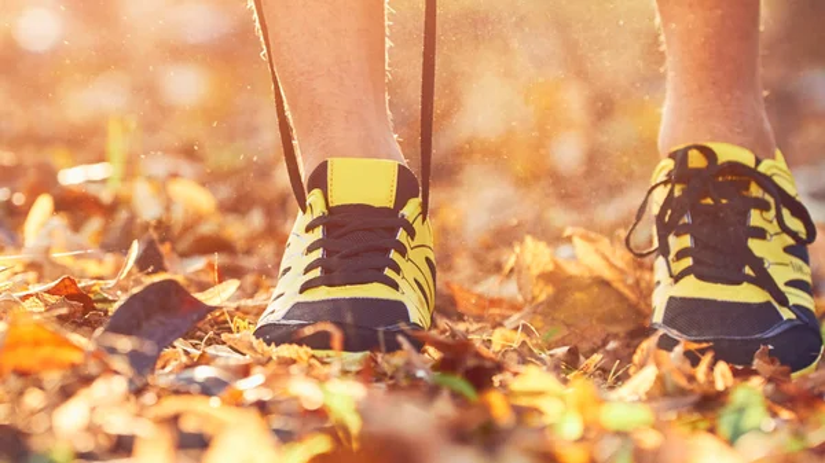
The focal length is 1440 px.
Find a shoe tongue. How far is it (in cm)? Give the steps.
Pixel: (365, 183)
Opposite edges: (308, 179), (417, 187)
Apparent size = sqrt((417 - 308)^2 + (187 - 179)^2) = 109 px
True size ≈ 7.1 cm
Depth = focal length * true size / apparent size = 1440 * 7.1 / 109 = 93.8 cm
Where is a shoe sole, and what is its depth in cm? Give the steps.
Pixel: (347, 334)
Opposite edges: (255, 333), (421, 342)
Apparent size = sqrt((421 - 255)^2 + (342 - 333)^2) = 166 px
True size ≈ 9.8 cm
Depth = focal length * true size / apparent size = 1440 * 9.8 / 166 = 85.0 cm
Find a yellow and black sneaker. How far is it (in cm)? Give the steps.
Pixel: (732, 256)
Opposite edges: (696, 146), (795, 371)
Apparent size = sqrt((795 - 696)^2 + (371 - 146)^2) = 246 px
True size ≈ 16.4 cm
Depth = focal length * true size / apparent size = 1440 * 16.4 / 246 = 96.0 cm
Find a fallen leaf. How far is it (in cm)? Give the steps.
Pixel: (156, 319)
Opposite edges: (102, 334), (190, 294)
Apparent size = sqrt((190 - 102)^2 + (334 - 294)^2) = 97 px
True size ≈ 4.9 cm
Depth = focal length * true size / apparent size = 1440 * 4.9 / 97 = 72.7 cm
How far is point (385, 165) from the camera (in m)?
0.938
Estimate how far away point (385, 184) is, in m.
0.939
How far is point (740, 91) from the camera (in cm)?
100.7
